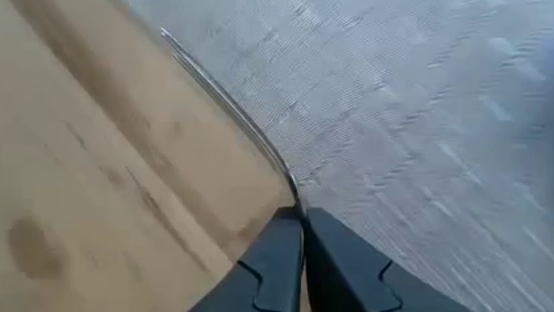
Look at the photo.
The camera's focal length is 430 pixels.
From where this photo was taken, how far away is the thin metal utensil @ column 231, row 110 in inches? 8.2 inches.
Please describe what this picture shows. A dark gripper holds a thin, curved metallic object above a stained tan surface and a pale, textured material.
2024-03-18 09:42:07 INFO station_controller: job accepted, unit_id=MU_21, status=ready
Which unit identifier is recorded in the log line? The recorded unit identifier is MU_21.
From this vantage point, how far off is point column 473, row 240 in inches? 7.8 inches.
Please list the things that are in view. Dark gripper jaws, thin metallic object, tan surface, pale textured material
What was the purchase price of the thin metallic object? The price cannot be determined from the photo.
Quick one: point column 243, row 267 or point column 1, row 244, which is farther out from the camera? Point column 1, row 244.
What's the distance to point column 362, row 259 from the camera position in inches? 3.0 inches.
